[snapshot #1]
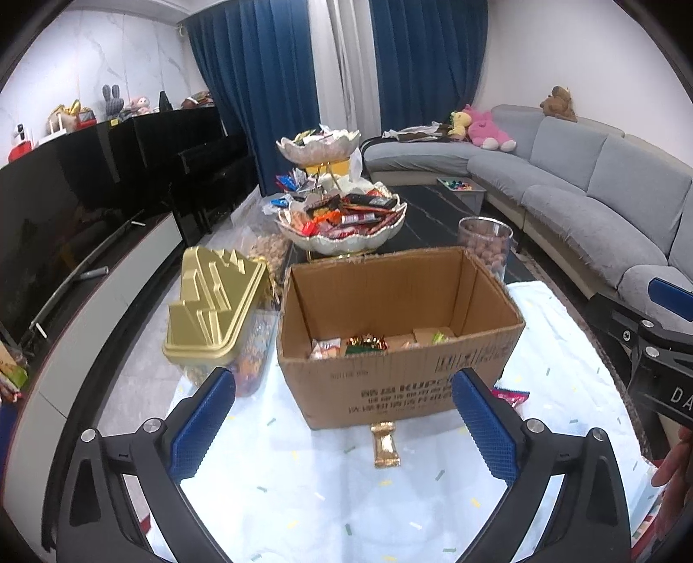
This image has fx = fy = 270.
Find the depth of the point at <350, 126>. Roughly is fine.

about 216cm

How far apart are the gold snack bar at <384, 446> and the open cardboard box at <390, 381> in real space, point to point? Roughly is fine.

about 11cm

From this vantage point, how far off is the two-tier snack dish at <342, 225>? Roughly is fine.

about 51cm

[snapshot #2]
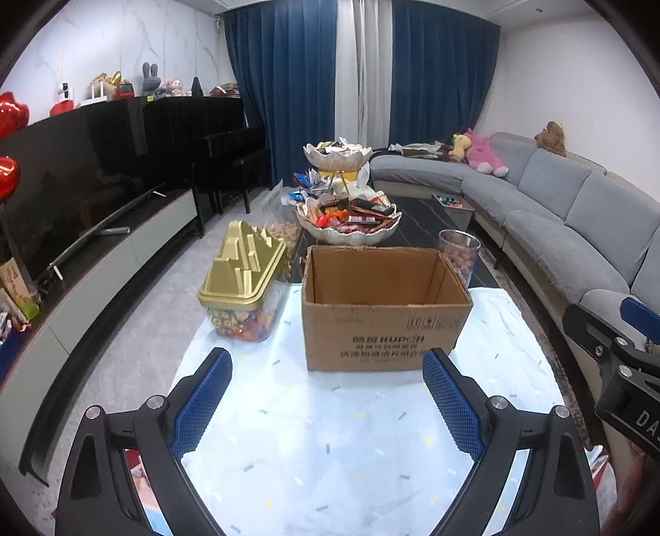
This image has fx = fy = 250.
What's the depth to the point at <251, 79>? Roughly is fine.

about 201cm

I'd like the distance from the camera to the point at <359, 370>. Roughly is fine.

about 40cm

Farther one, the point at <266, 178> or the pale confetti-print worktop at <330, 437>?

the point at <266, 178>

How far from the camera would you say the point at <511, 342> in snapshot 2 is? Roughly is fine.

about 42cm

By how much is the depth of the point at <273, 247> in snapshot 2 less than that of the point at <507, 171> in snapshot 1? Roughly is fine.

70cm

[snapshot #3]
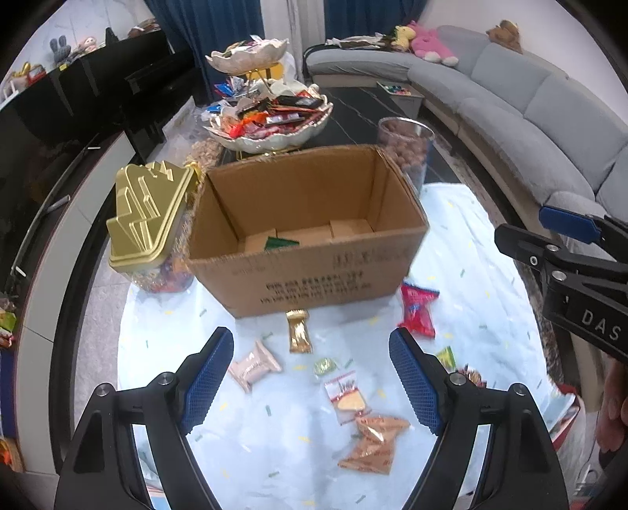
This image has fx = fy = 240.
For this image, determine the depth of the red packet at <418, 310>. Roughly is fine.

about 29cm

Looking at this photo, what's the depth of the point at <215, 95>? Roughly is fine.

about 191cm

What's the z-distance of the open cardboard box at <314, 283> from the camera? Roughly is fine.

about 26cm

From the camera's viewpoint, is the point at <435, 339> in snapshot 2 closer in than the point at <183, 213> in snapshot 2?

yes

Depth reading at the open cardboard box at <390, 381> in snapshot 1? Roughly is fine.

about 24cm

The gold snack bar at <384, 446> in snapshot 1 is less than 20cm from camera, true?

no

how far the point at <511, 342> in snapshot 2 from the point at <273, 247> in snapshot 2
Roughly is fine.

about 54cm

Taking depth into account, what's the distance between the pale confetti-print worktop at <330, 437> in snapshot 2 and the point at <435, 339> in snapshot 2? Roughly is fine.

about 21cm

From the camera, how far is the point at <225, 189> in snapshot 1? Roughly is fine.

about 176cm

